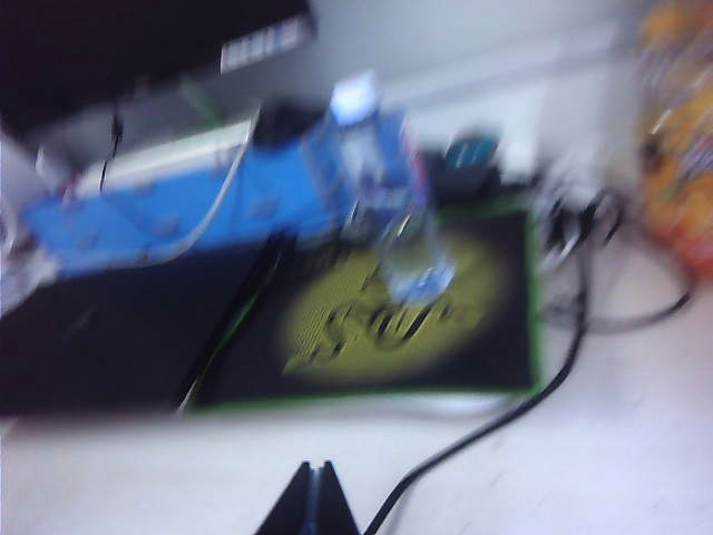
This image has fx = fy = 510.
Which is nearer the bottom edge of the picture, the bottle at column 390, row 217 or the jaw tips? the jaw tips
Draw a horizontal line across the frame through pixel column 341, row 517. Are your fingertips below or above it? above
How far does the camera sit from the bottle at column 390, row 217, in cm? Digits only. 39.1
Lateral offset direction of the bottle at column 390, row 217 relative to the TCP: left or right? right
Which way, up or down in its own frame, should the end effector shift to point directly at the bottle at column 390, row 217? down
